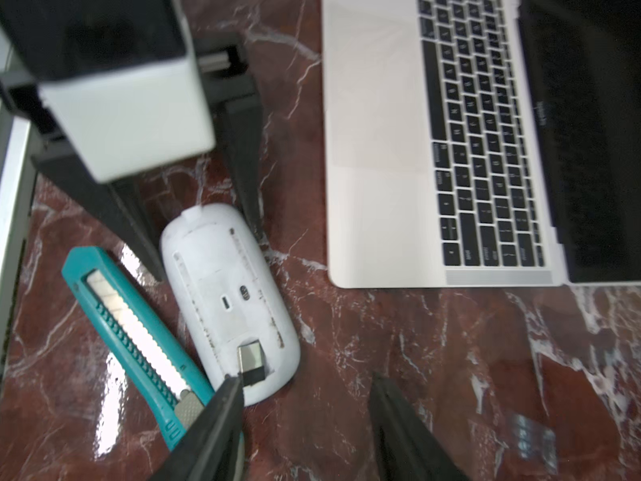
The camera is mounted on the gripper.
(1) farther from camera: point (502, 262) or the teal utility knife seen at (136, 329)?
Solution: Between point (502, 262) and the teal utility knife seen at (136, 329), the more distant from the lens is point (502, 262).
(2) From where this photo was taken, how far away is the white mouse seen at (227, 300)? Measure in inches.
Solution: The range from the camera to the white mouse seen at (227, 300) is 6.0 inches.
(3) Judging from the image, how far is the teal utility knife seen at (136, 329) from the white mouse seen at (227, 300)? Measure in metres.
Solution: The Euclidean distance from the teal utility knife seen at (136, 329) to the white mouse seen at (227, 300) measures 0.057 metres.
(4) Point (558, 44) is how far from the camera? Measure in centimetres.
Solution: The distance from the camera to point (558, 44) is 29.9 centimetres.
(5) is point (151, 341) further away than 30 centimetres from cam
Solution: No
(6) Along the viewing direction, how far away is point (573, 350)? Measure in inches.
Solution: The z-distance from the camera to point (573, 350) is 9.8 inches.
